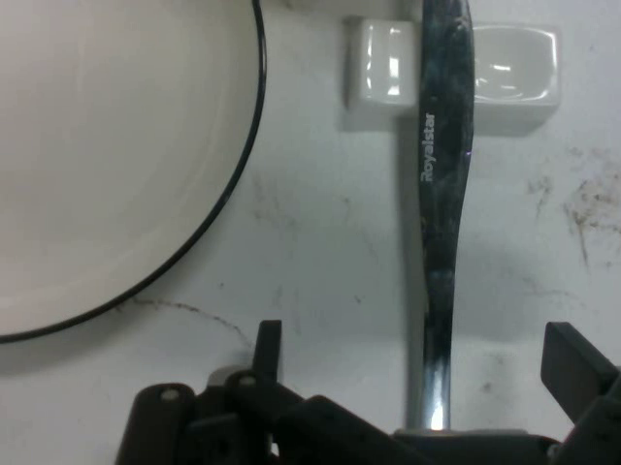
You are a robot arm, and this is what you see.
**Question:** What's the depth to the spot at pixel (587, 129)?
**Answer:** 21.9 centimetres

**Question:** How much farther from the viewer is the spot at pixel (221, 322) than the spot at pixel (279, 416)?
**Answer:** 9.7 centimetres

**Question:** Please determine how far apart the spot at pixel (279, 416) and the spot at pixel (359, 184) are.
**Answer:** 11.7 centimetres

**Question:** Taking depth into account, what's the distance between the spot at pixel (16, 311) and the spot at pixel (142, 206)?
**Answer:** 5.3 centimetres

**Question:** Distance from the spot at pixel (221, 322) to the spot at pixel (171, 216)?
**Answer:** 4.2 centimetres

